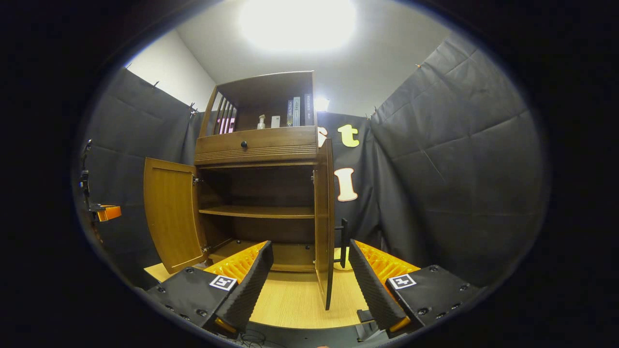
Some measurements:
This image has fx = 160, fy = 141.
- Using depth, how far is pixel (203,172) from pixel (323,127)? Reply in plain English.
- It comes to 113.7 cm.
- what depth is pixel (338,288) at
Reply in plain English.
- The camera is 44.5 cm from pixel (338,288).
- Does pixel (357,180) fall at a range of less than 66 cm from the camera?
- No.
